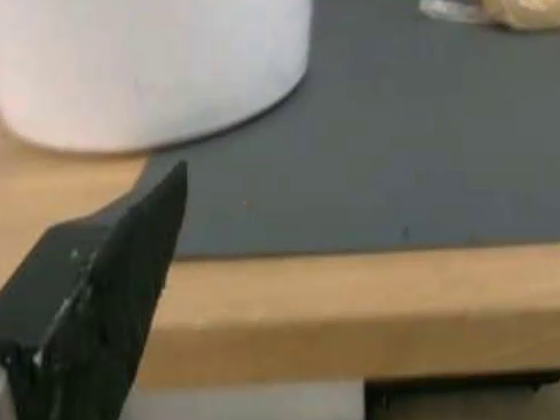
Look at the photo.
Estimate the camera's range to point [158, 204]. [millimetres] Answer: 118 millimetres
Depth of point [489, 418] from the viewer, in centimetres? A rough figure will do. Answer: 114 centimetres
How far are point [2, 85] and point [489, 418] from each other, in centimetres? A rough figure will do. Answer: 109 centimetres
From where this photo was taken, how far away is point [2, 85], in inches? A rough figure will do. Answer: 12 inches
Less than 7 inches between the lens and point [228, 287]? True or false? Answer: False
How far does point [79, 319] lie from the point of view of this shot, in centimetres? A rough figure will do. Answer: 9 centimetres
